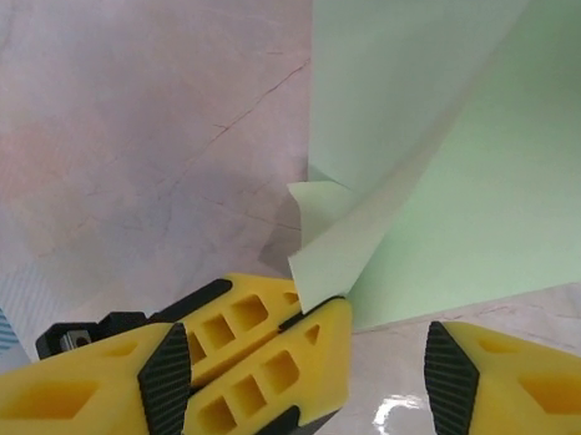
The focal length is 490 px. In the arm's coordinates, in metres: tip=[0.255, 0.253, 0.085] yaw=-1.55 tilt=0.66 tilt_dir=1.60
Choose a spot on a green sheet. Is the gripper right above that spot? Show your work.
Green sheet: pixel (508, 211)
Where the gripper would land: (459, 187)
Error right in the picture ≈ 0.015 m
Error up in the picture ≈ -0.003 m
Picture right, in the arm's axes = (cos(yaw), sin(yaw)) = (cos(-1.55), sin(-1.55)) = (0.021, -1.000)
Picture up, in the arm's axes = (-sin(yaw), cos(yaw)) = (1.000, 0.021)
Move = error right × picture right + error up × picture up = 0.015 × (0.021, -1.000) + (-0.003) × (1.000, 0.021) = (-0.003, -0.015) m
Target = tip + move = (0.255, 0.253) + (-0.003, -0.015) = (0.252, 0.238) m
Length of the move = √((-0.003)² + (-0.015)²) = 0.015 m
Lined up (within 0.02 m)? 0.015 < 0.02, so yes
